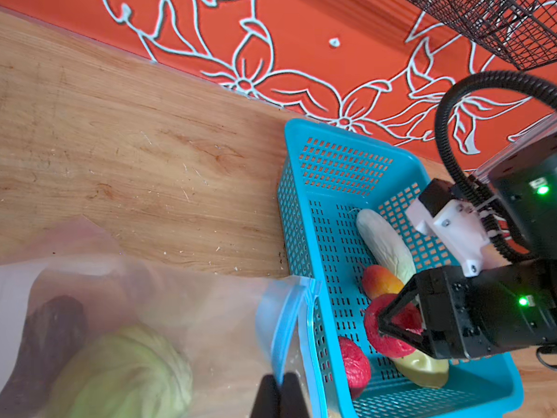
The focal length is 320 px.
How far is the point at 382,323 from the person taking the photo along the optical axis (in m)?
0.325

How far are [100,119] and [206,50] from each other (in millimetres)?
221

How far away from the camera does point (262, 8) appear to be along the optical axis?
0.498 m

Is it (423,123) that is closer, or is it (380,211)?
(380,211)

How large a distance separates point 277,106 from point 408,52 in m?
0.258

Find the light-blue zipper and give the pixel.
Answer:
(282,320)

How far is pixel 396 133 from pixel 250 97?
35.6 cm

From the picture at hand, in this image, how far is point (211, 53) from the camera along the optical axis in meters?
0.547

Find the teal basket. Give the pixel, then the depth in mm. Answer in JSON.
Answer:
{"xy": [306, 212], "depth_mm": 354}

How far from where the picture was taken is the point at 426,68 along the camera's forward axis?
0.615 metres

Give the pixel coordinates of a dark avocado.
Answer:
[48,349]

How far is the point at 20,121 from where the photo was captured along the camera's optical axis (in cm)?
36.9

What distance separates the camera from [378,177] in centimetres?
54.6

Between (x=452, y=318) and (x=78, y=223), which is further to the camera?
(x=78, y=223)

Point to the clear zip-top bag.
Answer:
(111,310)

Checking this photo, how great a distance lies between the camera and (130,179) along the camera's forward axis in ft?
1.301

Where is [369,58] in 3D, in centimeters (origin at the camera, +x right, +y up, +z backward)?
(16.8, 25.9, -58.4)

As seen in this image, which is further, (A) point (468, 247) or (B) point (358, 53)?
(B) point (358, 53)

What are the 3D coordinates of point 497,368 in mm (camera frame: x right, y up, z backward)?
(264, -181, -383)

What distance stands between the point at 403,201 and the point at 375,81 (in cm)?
24.1

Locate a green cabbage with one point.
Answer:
(120,383)

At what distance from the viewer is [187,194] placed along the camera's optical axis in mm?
423
